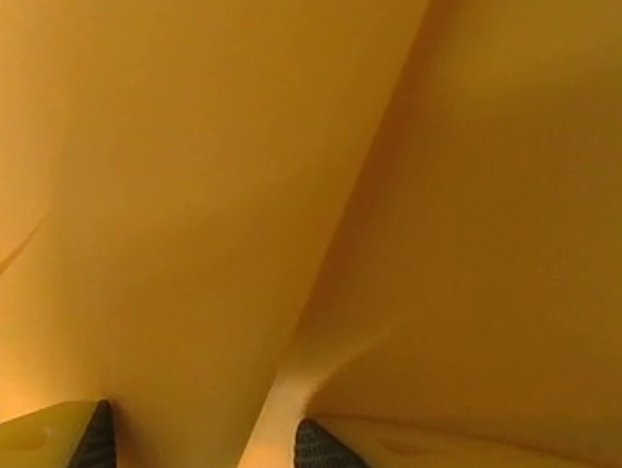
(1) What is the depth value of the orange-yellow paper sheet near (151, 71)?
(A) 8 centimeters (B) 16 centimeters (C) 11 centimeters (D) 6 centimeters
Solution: (A)
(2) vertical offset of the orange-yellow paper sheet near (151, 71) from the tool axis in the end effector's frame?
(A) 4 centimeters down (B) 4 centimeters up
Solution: (B)
